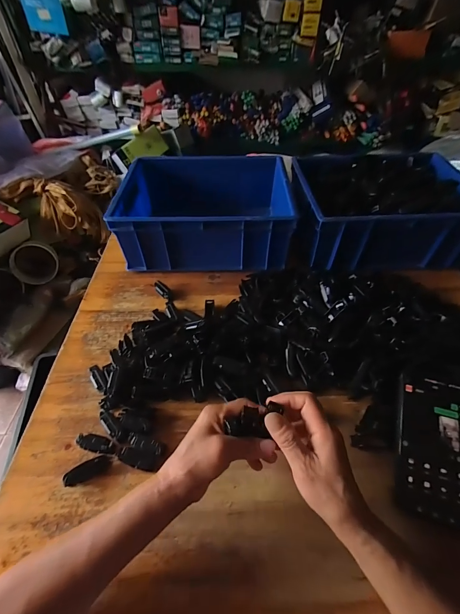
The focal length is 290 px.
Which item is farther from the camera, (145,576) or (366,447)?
(366,447)

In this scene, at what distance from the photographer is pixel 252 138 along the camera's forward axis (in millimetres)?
1685

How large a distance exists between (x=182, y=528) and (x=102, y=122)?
2022 millimetres

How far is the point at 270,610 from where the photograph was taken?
0.279 m

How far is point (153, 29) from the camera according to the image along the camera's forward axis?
136.0 cm

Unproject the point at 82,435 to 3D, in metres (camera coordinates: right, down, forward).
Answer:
(-0.189, 0.164, 0.371)

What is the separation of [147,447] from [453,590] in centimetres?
34.3

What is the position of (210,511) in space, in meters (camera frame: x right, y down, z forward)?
(-0.022, 0.229, 0.324)

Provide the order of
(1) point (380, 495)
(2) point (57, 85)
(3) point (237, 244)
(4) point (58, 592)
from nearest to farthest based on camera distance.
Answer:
1. (4) point (58, 592)
2. (1) point (380, 495)
3. (3) point (237, 244)
4. (2) point (57, 85)

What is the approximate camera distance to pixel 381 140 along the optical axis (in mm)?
1547

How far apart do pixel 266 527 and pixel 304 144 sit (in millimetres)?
1900

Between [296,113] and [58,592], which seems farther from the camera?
[296,113]

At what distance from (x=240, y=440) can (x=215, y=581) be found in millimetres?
153

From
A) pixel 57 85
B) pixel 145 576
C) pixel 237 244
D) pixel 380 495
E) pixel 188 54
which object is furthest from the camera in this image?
pixel 57 85

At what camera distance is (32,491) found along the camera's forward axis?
341 mm

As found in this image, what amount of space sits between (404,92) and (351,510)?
6.689 ft

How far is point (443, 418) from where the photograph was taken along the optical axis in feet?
1.172

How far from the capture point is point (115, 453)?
36.7 cm

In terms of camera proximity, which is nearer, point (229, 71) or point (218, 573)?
point (218, 573)

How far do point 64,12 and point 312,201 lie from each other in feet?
5.198

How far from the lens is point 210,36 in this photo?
1.373 meters

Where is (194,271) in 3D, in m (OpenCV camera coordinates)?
(-0.075, -0.074, 0.607)

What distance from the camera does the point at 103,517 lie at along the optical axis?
10.01 inches
